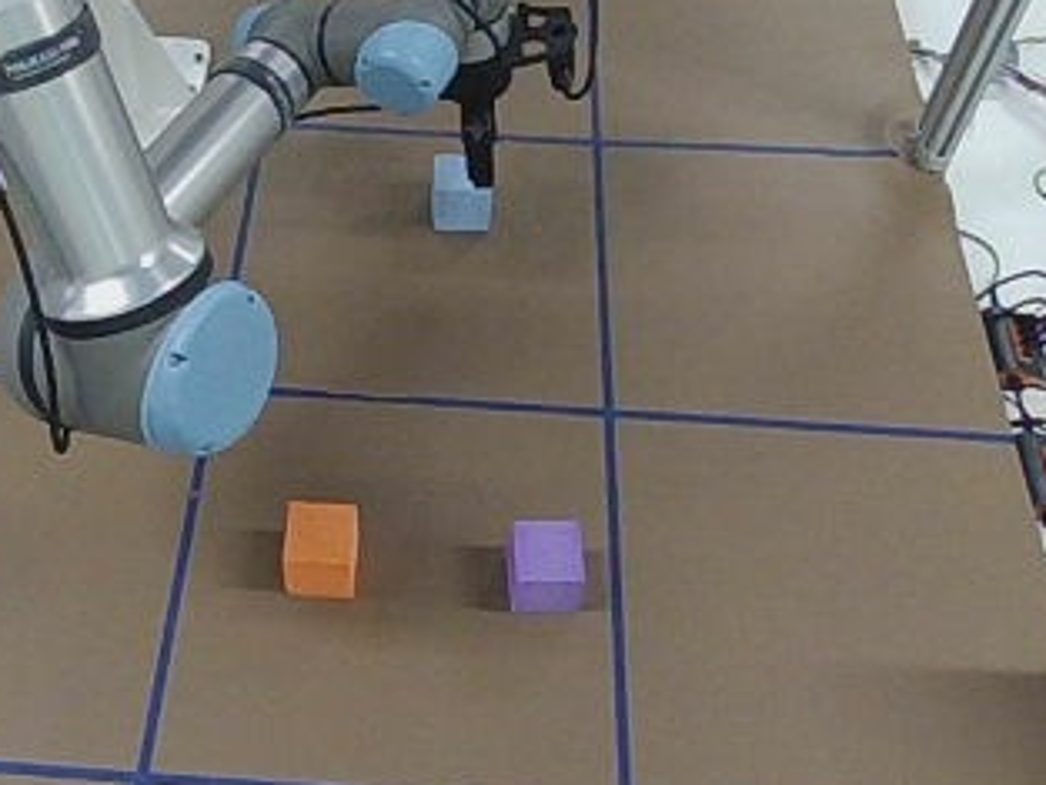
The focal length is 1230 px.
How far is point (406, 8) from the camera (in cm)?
101.6
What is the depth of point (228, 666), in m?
1.078
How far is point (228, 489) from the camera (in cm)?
118.0
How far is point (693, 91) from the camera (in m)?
1.515
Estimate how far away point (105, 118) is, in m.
0.723
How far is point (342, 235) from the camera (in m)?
1.377
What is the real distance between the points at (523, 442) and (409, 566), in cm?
18.0
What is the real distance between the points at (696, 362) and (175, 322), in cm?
67.6
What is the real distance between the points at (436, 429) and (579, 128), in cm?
48.0
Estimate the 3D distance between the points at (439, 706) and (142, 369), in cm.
43.9
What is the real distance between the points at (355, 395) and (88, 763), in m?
0.439
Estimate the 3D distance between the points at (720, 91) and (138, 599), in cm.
93.9
